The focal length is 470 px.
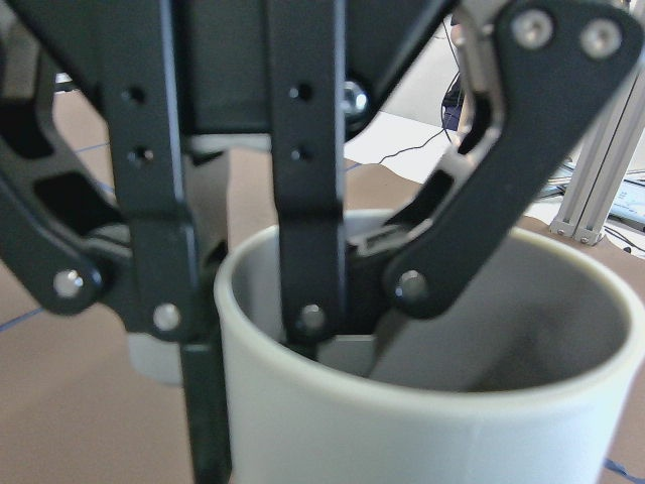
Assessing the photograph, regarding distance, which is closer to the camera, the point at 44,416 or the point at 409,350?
the point at 409,350

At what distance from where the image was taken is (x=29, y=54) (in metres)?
0.097

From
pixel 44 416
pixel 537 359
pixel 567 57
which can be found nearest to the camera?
pixel 567 57

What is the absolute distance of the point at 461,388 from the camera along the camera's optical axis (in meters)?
0.159

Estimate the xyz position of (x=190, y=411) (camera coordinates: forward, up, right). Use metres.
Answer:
(0.107, -0.040, -0.031)

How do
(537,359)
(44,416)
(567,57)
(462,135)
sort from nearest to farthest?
(567,57), (462,135), (537,359), (44,416)

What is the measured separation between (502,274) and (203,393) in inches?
3.71

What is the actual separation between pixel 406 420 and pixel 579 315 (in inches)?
2.72

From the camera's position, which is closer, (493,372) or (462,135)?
(462,135)

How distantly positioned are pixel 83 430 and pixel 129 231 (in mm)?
352

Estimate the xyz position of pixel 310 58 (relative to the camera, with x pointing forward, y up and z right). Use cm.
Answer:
(7.8, 3.0, -0.2)

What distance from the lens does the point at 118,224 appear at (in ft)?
0.365

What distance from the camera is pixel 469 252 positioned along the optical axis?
0.285 ft

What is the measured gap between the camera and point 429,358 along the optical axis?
0.520 feet

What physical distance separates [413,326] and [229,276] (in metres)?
0.073

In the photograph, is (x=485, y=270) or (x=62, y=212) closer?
(x=62, y=212)

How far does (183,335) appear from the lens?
10.0cm

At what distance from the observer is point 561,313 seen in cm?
13.1

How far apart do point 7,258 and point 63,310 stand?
0.016 meters

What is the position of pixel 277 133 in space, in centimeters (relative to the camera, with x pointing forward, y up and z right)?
(8.2, 1.9, -0.8)

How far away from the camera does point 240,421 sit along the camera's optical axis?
4.11 inches

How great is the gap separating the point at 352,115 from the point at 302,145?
0.039 feet

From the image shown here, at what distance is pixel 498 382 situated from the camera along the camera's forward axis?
15.0cm
